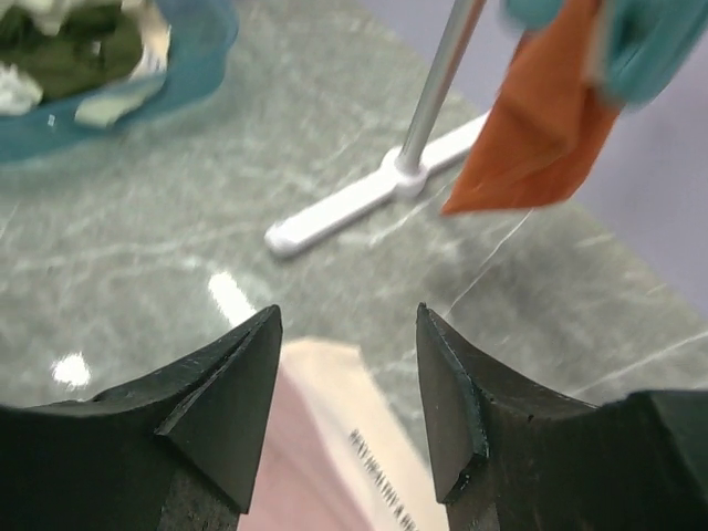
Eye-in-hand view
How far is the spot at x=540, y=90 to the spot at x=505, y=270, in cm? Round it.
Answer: about 26 cm
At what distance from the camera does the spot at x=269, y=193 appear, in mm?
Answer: about 504 mm
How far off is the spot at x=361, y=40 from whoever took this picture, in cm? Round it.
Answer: about 67 cm
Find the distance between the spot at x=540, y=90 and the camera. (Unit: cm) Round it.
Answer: about 27 cm
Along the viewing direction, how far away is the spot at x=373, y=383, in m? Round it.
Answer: about 0.41 m
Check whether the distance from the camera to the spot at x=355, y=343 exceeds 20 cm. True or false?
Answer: true
